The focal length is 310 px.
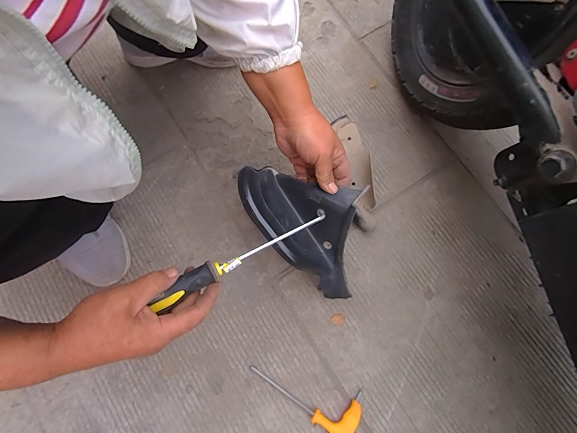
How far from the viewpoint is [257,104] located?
593 millimetres

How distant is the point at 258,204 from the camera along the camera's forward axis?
389 millimetres

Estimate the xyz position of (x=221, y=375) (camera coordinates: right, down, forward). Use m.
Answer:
(-0.105, 0.249, 0.480)

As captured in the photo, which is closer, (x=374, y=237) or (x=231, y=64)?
(x=374, y=237)

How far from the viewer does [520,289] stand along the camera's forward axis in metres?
0.519

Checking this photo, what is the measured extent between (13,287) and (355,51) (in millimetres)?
758

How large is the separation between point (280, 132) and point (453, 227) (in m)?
0.362

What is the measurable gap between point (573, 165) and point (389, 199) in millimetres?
278

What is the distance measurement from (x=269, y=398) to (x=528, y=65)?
54.6 centimetres

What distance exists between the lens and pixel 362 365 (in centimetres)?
48.9

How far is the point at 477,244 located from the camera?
53.8 cm

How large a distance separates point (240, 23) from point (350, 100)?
347mm

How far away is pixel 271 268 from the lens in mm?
519

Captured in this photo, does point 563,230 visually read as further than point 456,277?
No

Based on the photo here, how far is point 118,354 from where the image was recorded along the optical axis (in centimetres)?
27.4

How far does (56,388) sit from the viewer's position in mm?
468

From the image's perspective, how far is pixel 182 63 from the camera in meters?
0.611

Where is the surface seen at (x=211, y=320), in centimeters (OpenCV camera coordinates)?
(-12.6, 16.9, 50.1)

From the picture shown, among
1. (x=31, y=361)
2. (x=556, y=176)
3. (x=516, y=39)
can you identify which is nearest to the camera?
(x=31, y=361)

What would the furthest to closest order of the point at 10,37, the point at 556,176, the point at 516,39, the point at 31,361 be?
1. the point at 516,39
2. the point at 556,176
3. the point at 31,361
4. the point at 10,37

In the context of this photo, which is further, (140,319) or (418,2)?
(418,2)

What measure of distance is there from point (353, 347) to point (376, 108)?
44.0 cm

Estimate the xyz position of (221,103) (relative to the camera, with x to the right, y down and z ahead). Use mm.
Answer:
(-129, -221, 597)
